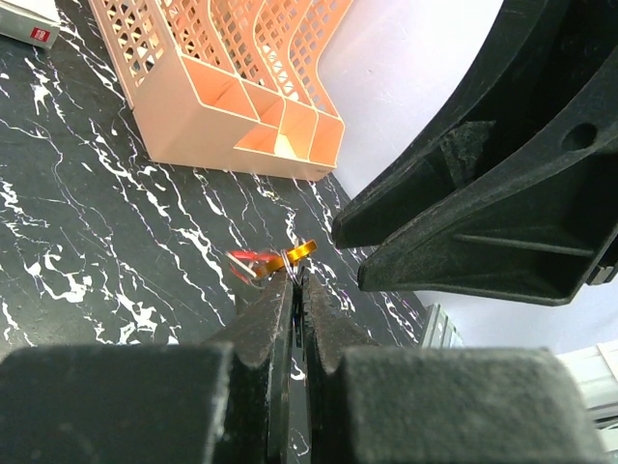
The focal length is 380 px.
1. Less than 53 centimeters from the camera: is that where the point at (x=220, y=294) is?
yes
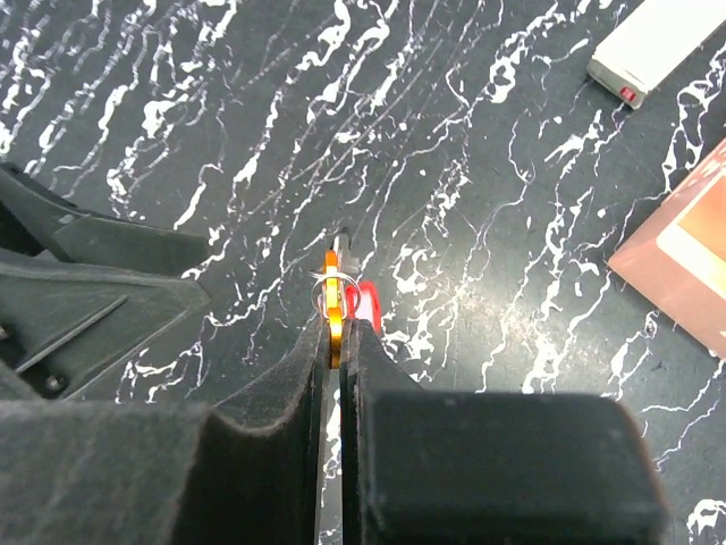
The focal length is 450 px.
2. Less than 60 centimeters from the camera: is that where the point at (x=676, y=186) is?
yes
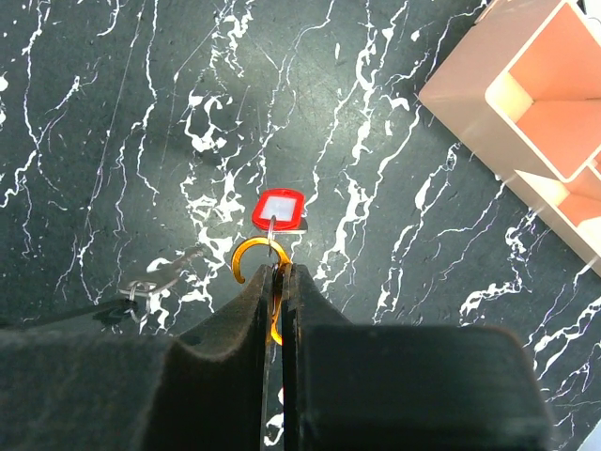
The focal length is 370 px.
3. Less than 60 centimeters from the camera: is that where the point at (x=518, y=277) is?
yes
